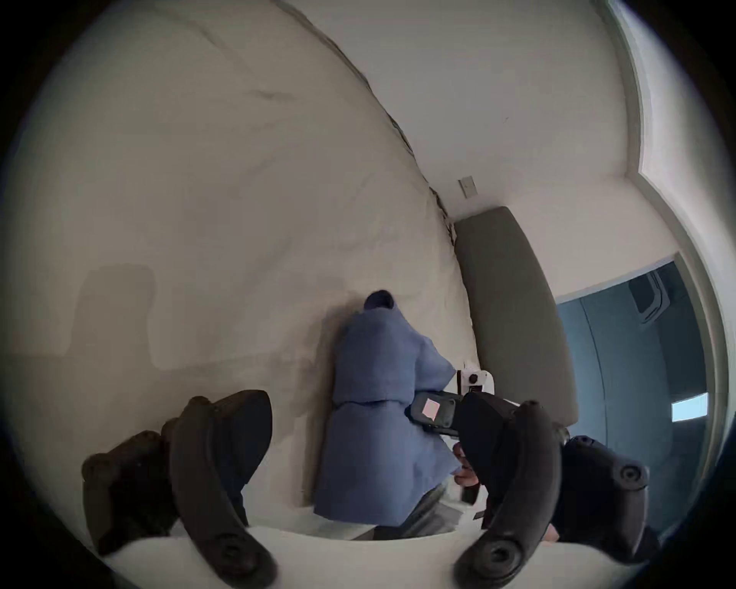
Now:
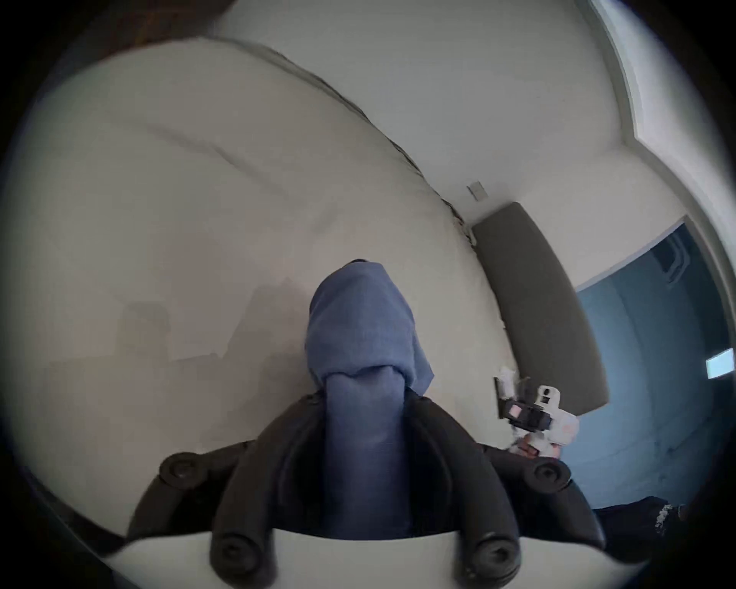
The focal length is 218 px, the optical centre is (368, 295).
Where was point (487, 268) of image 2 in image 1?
[463, 265]
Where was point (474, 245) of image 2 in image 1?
[454, 240]
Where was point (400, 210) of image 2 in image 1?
[377, 150]
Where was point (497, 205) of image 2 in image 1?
[485, 206]
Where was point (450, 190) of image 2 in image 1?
[439, 180]
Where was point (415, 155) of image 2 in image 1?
[410, 135]
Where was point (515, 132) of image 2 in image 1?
[518, 136]
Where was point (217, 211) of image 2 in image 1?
out of view
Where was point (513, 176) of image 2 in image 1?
[507, 180]
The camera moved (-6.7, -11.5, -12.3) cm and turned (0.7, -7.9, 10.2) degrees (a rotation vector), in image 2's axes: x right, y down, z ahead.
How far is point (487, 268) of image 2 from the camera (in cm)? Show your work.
Match in image 1: (463, 265)
Lens distortion: too large to triangulate
Depth by eye ≈ 137.3 cm
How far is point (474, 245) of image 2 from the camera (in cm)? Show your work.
Match in image 1: (454, 240)
Lens distortion: too large to triangulate
Depth by eye ≈ 149.6 cm
